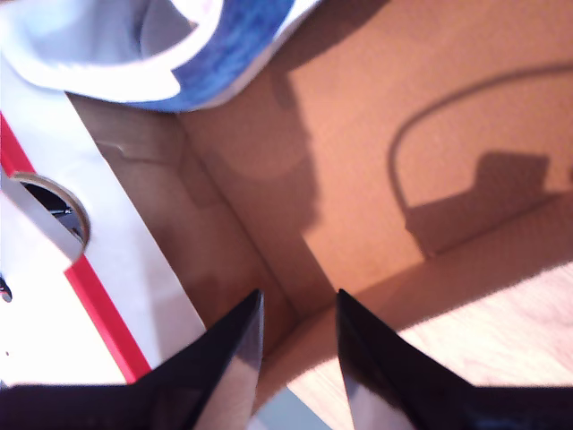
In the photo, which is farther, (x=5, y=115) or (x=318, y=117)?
(x=318, y=117)

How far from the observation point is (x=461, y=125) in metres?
0.186

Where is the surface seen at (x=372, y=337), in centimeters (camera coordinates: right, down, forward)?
(1.9, 2.9, 9.7)

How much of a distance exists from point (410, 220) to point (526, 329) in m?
0.074

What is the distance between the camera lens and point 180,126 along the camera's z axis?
24.8 cm

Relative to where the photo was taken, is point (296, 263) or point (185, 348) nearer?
point (185, 348)

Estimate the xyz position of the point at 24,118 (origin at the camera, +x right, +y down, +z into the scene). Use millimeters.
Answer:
(-107, -39, 164)

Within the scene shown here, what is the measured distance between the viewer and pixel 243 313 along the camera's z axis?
11.1 cm

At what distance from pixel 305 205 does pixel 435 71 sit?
94mm

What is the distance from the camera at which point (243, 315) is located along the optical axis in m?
0.109

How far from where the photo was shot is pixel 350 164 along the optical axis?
21.3cm

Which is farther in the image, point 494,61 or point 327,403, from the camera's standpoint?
point 327,403

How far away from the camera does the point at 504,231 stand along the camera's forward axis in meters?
0.187

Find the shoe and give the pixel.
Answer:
(179,45)

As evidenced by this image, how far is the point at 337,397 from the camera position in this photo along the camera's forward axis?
0.824 ft

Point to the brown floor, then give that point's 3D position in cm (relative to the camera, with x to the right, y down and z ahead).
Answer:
[358,90], at (3.3, -6.2, 20.2)

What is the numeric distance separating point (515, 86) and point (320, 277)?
135 mm

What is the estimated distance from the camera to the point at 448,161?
192mm

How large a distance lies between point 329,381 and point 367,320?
0.163 metres
